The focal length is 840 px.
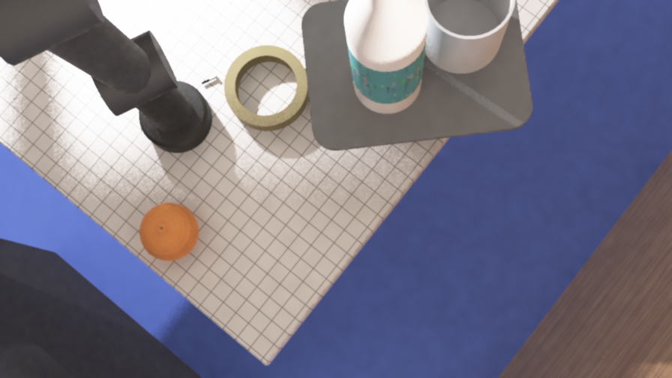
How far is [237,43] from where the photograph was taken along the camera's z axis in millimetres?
1065

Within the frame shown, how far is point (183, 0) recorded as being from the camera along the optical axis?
108.0 cm

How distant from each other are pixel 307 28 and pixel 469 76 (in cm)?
19.2

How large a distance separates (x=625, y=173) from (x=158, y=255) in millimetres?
1250

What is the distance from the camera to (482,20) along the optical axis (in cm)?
94.5

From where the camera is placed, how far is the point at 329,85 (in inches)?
37.31

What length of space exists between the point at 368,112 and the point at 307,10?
0.139 meters

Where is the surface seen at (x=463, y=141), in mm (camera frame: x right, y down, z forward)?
(292, -109, 1919)

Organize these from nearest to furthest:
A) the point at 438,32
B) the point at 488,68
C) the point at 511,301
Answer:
1. the point at 438,32
2. the point at 488,68
3. the point at 511,301

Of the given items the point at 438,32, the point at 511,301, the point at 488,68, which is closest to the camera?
the point at 438,32

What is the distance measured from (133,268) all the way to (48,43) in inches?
54.84

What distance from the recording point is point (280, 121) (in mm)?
1018

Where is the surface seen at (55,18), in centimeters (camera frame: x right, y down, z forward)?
(-18.8, -11.4, 56.3)

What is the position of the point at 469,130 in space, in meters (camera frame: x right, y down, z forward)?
(0.148, -0.065, 0.928)

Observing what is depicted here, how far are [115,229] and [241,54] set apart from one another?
0.266 m

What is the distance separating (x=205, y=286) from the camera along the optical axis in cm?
101.3

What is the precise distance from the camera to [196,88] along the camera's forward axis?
3.363 feet

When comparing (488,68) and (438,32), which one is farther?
(488,68)

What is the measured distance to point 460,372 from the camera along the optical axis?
72.02 inches

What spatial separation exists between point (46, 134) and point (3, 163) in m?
1.012

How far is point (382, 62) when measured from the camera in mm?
764
